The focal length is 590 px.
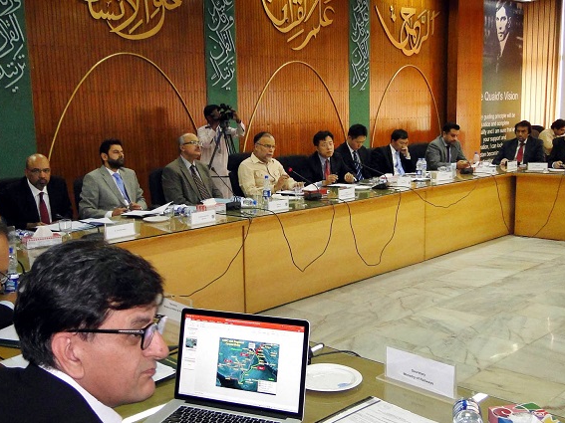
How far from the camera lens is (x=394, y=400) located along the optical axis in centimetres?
149

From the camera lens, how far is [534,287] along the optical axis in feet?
14.9

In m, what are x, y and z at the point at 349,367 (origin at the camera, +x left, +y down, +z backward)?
(-0.19, 0.44, -1.67)

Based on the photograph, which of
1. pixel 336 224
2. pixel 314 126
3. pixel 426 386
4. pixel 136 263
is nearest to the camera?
pixel 136 263

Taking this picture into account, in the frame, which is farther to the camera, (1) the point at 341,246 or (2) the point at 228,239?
(1) the point at 341,246

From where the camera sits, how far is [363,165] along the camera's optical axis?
588 centimetres

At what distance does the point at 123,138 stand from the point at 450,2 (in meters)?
5.93

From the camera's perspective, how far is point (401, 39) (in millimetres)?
8488

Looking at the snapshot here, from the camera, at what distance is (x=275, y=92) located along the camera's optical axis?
6.88 m

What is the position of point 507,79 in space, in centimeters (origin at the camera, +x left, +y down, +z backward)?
(-382, -226, -1032)

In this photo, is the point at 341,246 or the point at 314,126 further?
the point at 314,126

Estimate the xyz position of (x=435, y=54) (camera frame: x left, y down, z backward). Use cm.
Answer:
(-233, -239, -916)

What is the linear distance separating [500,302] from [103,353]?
12.2 feet

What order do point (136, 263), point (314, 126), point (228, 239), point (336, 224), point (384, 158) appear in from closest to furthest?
point (136, 263) → point (228, 239) → point (336, 224) → point (384, 158) → point (314, 126)

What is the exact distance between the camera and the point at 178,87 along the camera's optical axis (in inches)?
233

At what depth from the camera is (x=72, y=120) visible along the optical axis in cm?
518

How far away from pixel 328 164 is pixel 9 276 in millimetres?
3587

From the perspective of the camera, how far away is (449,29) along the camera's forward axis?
9.22 m

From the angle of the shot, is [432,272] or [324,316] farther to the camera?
[432,272]

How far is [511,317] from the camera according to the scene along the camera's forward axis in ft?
12.8

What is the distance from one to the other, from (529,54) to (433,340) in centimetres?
882

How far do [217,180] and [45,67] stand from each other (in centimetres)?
178

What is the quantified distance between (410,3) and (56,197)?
6228mm
